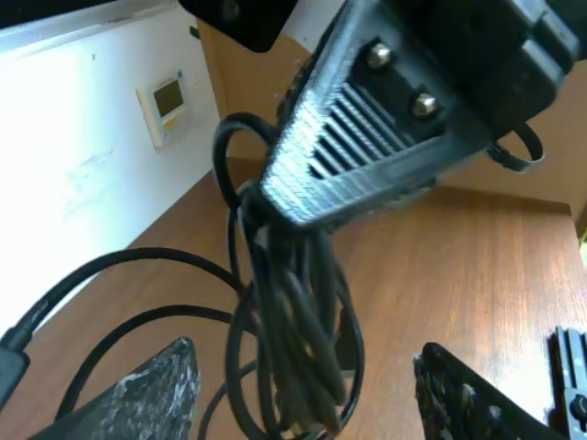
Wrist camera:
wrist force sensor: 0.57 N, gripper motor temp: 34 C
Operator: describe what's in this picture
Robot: A black and silver mechanical assembly with looping black cables hangs over a brown wood-look surface, with a white wall holding a small screened panel behind it and dark gripper fingers at the bottom edge.
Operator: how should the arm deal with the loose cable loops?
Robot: move slowly, don't snag or pull them
Operator: I'd like the distance from the camera to pixel [157, 177]. Use m. Round it. Number only.
Robot: 0.83
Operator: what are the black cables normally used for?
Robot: carrying power or signals
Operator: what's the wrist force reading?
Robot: 0.57 N
